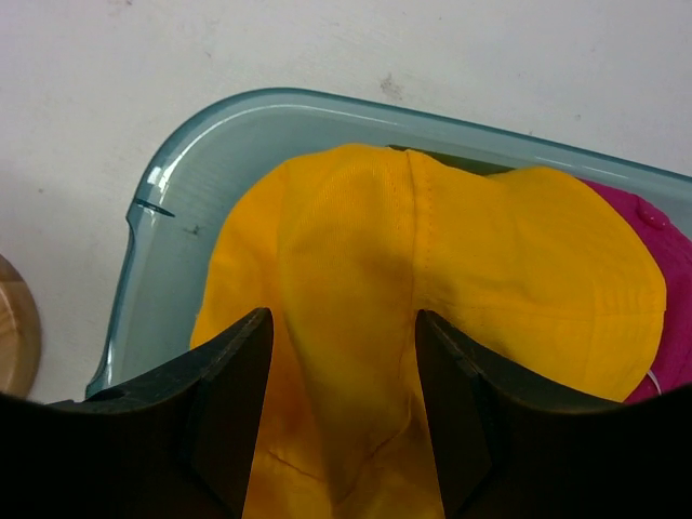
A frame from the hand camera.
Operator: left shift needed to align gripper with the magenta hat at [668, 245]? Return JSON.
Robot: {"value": false}
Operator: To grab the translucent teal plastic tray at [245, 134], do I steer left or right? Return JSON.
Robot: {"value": "left"}
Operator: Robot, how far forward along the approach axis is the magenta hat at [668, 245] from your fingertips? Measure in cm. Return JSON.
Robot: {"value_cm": 4.7}
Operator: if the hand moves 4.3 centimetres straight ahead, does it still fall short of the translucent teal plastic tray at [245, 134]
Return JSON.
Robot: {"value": true}
